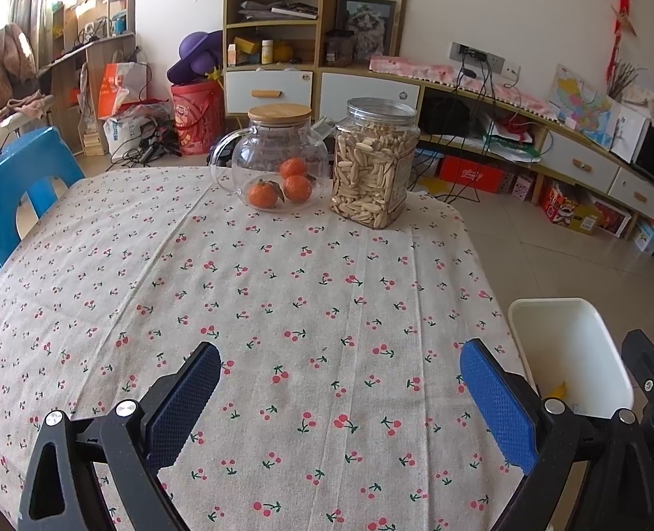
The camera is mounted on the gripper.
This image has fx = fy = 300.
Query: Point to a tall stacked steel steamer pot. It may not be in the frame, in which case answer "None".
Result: None
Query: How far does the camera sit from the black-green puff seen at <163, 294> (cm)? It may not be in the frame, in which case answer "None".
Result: None
Query: Give a pixel on the cherry-print tablecloth, and its distance along the optical axis in cm. It may not be in the frame, in which case answer "None".
Result: <298, 290>, 30.1 centimetres
